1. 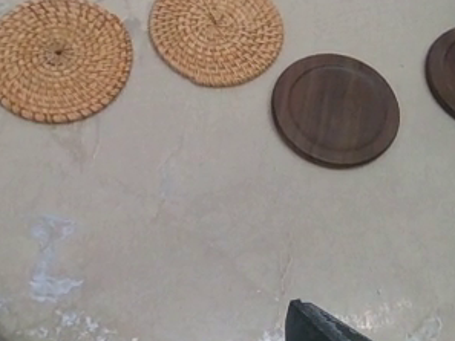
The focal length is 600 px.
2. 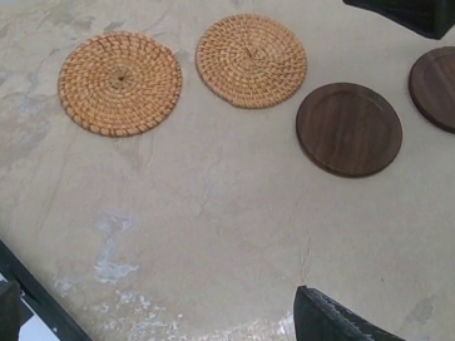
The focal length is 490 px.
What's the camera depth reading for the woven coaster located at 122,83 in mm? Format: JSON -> {"answer_mm": 424}
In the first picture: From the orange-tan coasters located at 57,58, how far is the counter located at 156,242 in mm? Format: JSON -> {"answer_mm": 153}
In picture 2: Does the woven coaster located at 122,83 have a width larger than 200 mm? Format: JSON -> {"answer": false}
